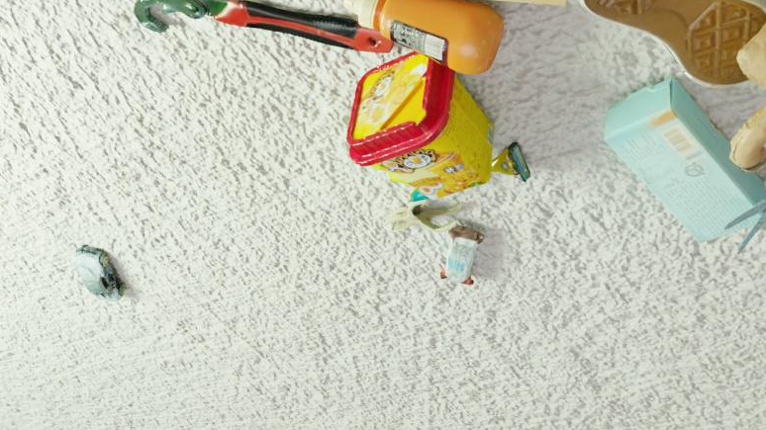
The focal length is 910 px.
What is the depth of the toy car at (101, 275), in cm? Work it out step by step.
Opposite edges: (84, 245), (112, 300)
Real span parallel to the image plane ≈ 8.6 cm
Apparent span = √((112 - 84)² + (300 - 245)²) = 62 px
Distance from the camera = focal length × real span / apparent span = 910 × 8.6 / 62 = 126.2 cm
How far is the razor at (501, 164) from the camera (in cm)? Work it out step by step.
Opposite edges: (409, 201), (521, 147)
Real span parallel to the image plane ≈ 13.2 cm
Apparent span = √((521 - 409)² + (201 - 147)²) = 124 px
Distance from the camera = focal length × real span / apparent span = 910 × 13.2 / 124 = 96.9 cm
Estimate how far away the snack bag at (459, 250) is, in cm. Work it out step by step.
Opposite edges: (468, 226), (453, 283)
Real span parallel to the image plane ≈ 6.9 cm
Apparent span = √((468 - 453)² + (283 - 226)²) = 59 px
Distance from the camera = focal length × real span / apparent span = 910 × 6.9 / 59 = 106.4 cm
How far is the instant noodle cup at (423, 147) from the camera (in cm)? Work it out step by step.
Opposite edges: (347, 130), (493, 130)
Real span parallel to the image plane ≈ 14.3 cm
Apparent span = 493 - 347 = 146 px
Distance from the camera = focal length × real span / apparent span = 910 × 14.3 / 146 = 89.1 cm
